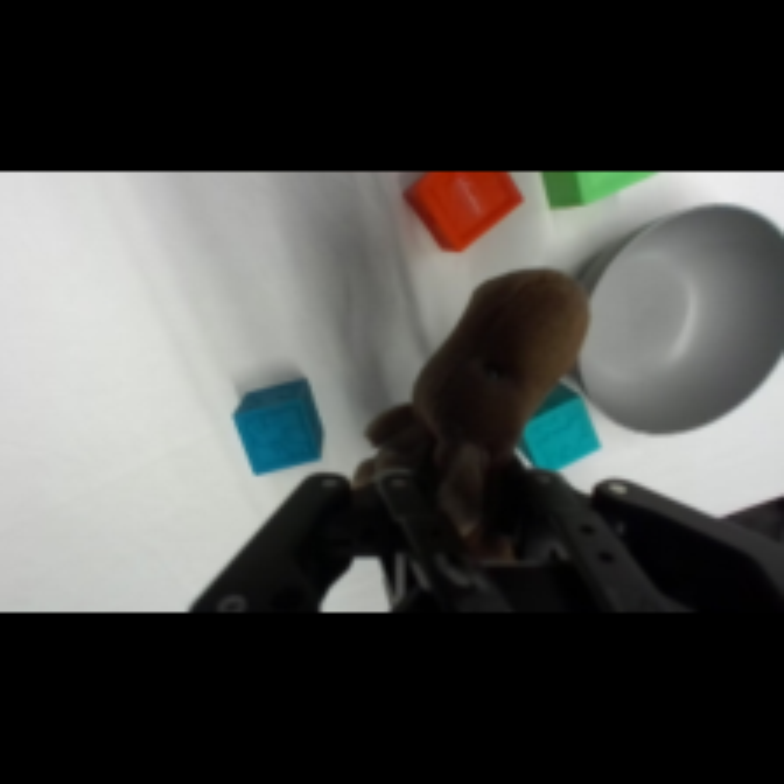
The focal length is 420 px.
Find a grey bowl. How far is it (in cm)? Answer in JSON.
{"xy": [687, 327], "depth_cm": 37.5}
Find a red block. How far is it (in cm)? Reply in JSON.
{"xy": [460, 208], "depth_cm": 28.6}
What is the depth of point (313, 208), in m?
0.323
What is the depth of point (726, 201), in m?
0.352
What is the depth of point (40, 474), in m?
0.376
